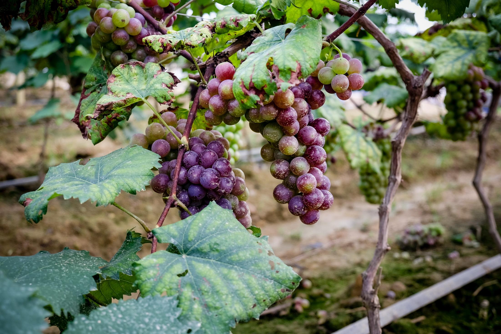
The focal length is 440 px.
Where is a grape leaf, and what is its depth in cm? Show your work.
Position in the image: (93, 179)
Endpoints: (20, 203), (158, 159)
Size in pixels = √((158 − 20)² + (203 − 159)²) = 145 px
Real size ≈ 13.4 cm
Depth = focal length × real size / size in pixels = 440 × 13.4 / 145 = 40.7 cm
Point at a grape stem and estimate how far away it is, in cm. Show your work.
Position in the image: (163, 121)
Endpoints: (144, 98), (181, 144)
Size in pixels = √((181 − 144)² + (144 − 98)²) = 59 px
Real size ≈ 5.9 cm
Depth = focal length × real size / size in pixels = 440 × 5.9 / 59 = 44.0 cm
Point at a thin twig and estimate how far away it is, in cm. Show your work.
Position in the image: (133, 216)
Endpoints: (113, 202), (151, 231)
Size in pixels = √((151 − 113)² + (231 − 202)²) = 48 px
Real size ≈ 4.3 cm
Depth = focal length × real size / size in pixels = 440 × 4.3 / 48 = 39.4 cm
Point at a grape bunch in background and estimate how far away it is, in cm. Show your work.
Position in the image: (196, 169)
Endpoints: (147, 127), (251, 220)
Size in pixels = √((251 − 147)² + (220 − 127)²) = 140 px
Real size ≈ 14.1 cm
Depth = focal length × real size / size in pixels = 440 × 14.1 / 140 = 44.3 cm
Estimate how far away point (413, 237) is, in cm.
129.1
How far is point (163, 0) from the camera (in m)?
0.50
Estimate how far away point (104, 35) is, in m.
0.50
